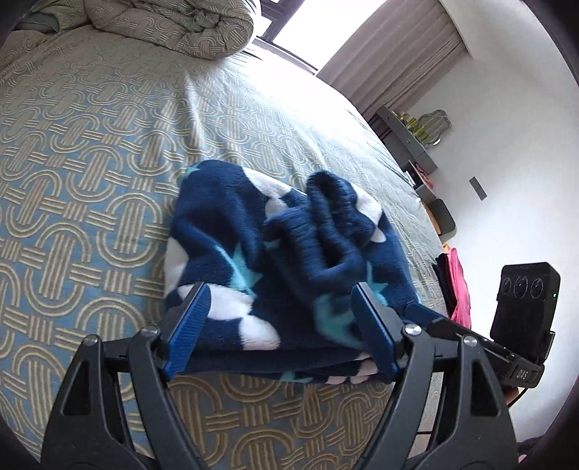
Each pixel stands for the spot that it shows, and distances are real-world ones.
Measure the straight-line distance from point (x=377, y=64) to point (x=282, y=193).
289.2cm
How much distance separates the camera from point (x=282, y=193)?
23.9cm
From where this photo was taken, how far away is point (x=176, y=337)?
7.2cm
How far apart are point (x=176, y=337) and point (x=232, y=102) in real space, point to point?
47.8cm
Let me know the depth of point (x=347, y=413).
18.8cm
How much more remote from the camera is point (x=232, y=102) than point (x=107, y=348)?
35.8cm
